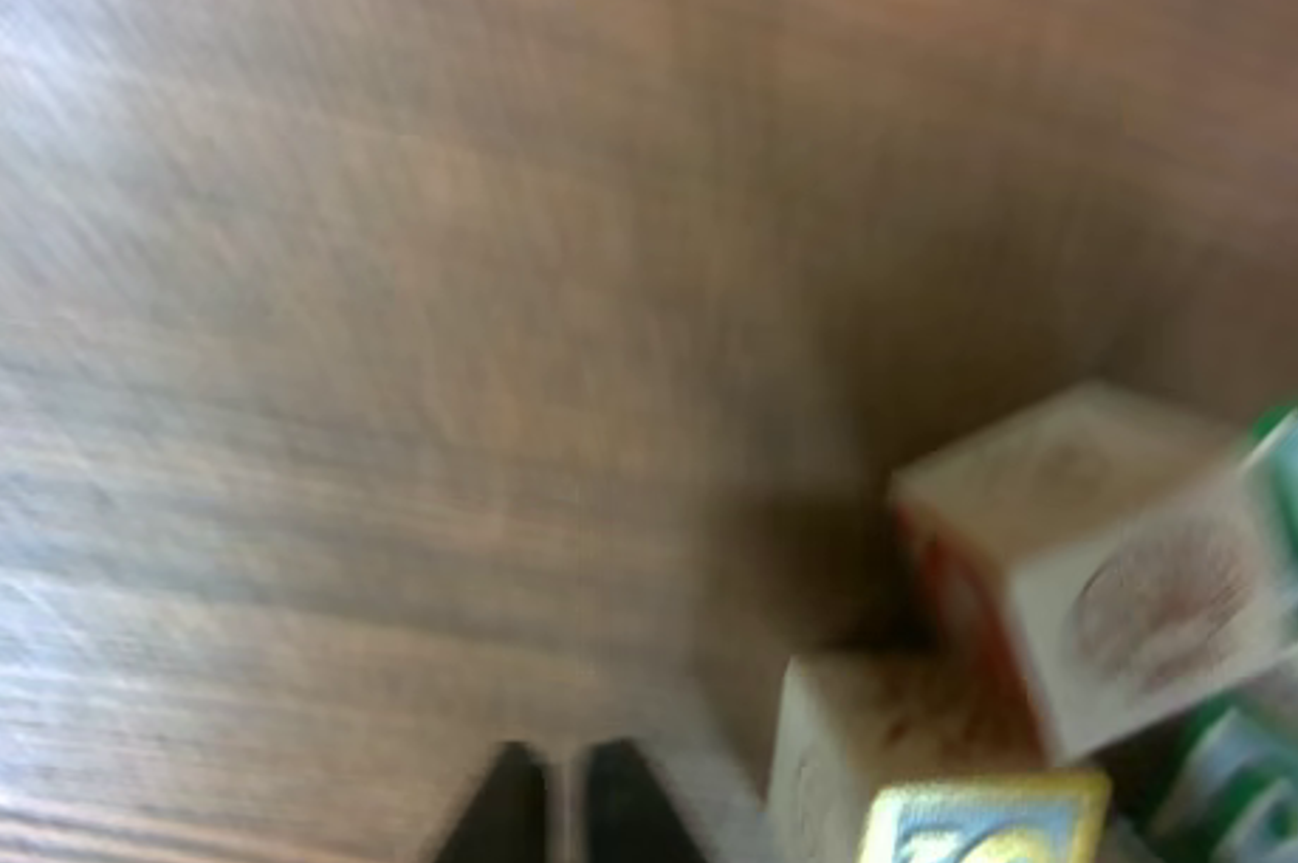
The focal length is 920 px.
Question: I'm about to grab the cube @ (1087, 517). How wide is it?
(A) 60 mm
(B) 40 mm
Answer: B

Question: What distance separates the cube @ (1087, 517) from the camera?
(A) 46 mm
(B) 99 mm
(C) 460 mm
(D) 214 mm
Answer: B

